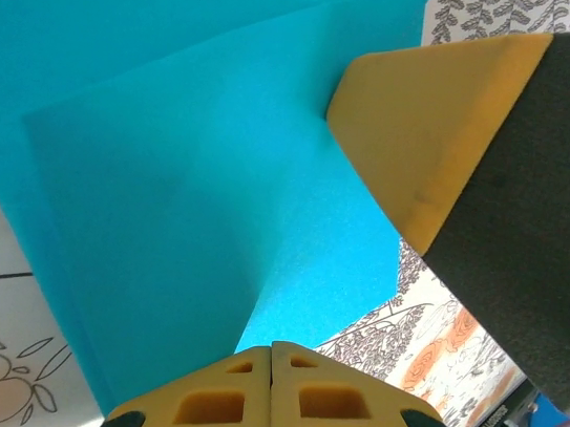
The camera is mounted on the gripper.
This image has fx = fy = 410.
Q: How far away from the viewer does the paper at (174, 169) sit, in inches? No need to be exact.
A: About 3 inches
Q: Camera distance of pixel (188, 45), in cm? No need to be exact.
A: About 7 centimeters
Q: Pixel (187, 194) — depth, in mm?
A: About 77 millimeters
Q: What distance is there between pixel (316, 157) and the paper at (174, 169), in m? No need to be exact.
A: About 0.04 meters
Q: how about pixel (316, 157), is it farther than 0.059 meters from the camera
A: Yes
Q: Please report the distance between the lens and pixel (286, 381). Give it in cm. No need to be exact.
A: About 7 centimeters
